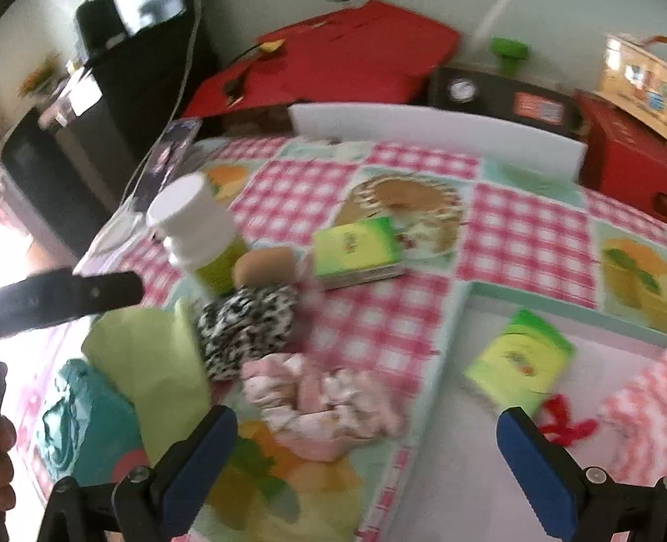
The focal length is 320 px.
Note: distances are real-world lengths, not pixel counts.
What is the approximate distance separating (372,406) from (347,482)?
0.166ft

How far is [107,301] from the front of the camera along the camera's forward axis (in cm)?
12.6

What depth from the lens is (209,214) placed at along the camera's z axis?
0.202 metres

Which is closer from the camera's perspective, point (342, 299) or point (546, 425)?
point (546, 425)

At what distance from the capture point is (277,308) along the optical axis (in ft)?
0.681

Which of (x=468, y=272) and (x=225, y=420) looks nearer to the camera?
(x=225, y=420)

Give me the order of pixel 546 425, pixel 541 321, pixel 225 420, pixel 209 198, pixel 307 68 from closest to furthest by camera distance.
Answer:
1. pixel 225 420
2. pixel 546 425
3. pixel 541 321
4. pixel 209 198
5. pixel 307 68

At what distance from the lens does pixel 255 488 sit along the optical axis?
159 mm

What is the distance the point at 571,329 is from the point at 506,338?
0.062 m

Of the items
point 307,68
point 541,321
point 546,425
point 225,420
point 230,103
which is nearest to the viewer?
point 225,420

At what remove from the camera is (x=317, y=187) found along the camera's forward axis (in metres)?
0.325

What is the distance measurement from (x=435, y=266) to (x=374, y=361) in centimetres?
9.0

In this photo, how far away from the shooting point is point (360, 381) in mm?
167

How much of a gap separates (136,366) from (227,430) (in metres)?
0.142

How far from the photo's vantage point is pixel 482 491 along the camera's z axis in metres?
0.128

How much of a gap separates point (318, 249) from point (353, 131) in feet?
0.835

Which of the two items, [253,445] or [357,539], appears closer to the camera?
[357,539]

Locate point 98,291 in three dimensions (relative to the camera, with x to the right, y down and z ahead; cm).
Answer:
(-11.2, 0.5, 11.8)

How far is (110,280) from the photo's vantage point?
0.129 metres

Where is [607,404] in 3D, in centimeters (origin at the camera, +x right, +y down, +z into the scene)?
(16.8, 7.6, 12.5)

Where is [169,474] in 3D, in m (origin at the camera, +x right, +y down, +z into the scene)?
(-0.044, 0.050, 0.060)

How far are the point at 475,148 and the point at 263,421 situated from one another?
37.1cm

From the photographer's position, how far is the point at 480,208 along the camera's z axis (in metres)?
0.262
